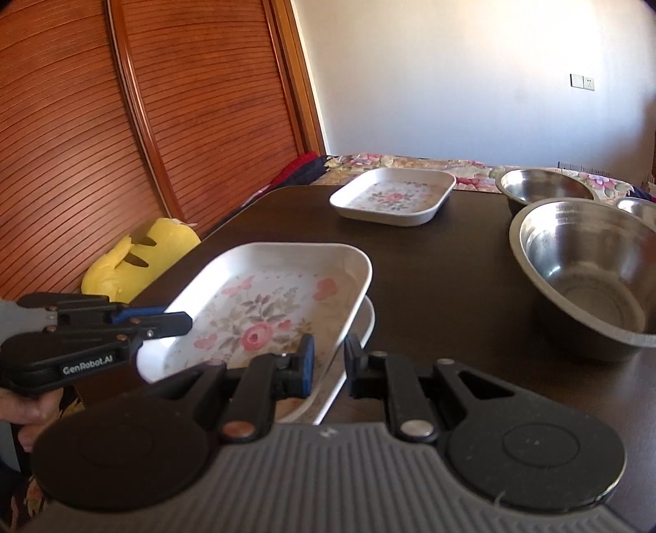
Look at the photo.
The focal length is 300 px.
please estimate depth for the point at 493,88
In mm, please. Roughly is fine. 1402 mm
distance camera the yellow plush toy at 135,258
In mm, please. Roughly is fine. 638 mm
Depth of the dark table at 442,263 from the viewer? In mm, please. Roughly is fine. 255 mm
